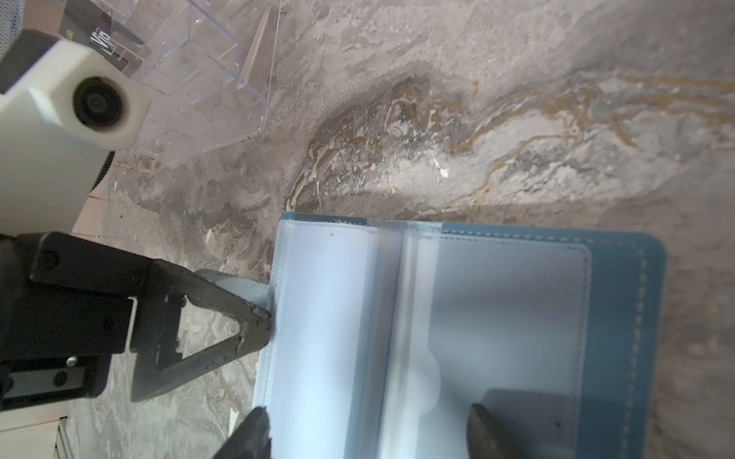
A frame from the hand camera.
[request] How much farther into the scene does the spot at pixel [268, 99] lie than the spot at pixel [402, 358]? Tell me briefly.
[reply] Estimated 112 millimetres.
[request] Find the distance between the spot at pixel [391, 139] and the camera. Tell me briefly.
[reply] 145 millimetres.
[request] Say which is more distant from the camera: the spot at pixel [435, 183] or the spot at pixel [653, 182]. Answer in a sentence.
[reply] The spot at pixel [435, 183] is farther.
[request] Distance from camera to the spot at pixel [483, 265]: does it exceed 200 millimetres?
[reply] nope
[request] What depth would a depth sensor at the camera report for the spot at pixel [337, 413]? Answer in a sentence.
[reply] It's roughly 112 millimetres from the lens.
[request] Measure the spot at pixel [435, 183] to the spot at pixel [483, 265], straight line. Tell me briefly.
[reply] About 42 millimetres, straight-line.
